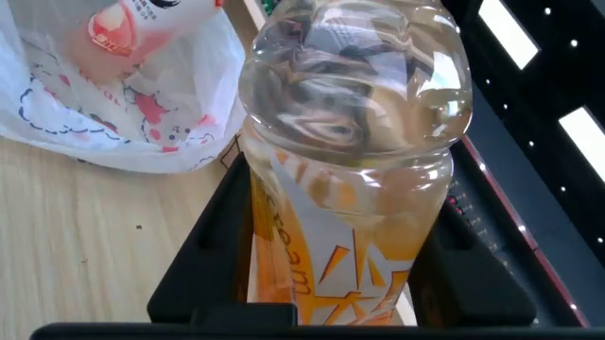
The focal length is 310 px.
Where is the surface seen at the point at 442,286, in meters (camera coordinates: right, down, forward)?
(0.034, 0.028, 0.073)

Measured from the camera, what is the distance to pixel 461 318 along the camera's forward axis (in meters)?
0.064

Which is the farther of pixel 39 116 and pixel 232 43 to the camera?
pixel 232 43

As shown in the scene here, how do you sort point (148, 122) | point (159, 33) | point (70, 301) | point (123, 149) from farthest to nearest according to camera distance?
point (148, 122), point (159, 33), point (123, 149), point (70, 301)

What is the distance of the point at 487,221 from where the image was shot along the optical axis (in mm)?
1750

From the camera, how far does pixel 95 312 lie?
0.723 ft

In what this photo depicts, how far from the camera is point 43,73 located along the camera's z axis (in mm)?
276

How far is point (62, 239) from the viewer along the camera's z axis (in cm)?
22.5

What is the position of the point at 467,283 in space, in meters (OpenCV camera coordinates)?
(0.038, 0.026, 0.070)

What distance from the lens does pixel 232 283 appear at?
0.230ft

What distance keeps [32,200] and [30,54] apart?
0.477ft

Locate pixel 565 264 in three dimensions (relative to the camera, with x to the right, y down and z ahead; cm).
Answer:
(147.2, 53.0, 169.2)

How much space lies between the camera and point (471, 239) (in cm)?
8.2

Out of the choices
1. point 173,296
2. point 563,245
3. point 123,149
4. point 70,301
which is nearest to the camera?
point 173,296

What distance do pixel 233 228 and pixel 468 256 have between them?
61 millimetres

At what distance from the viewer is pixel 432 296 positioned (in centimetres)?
7.8

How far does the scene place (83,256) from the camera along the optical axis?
0.233 m

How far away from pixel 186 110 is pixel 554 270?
2.108m

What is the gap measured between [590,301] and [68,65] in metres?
2.397

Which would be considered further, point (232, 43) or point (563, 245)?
point (563, 245)

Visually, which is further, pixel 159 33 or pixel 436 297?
pixel 159 33

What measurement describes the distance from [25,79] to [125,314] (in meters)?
0.195

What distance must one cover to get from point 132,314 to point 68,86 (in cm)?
22.0
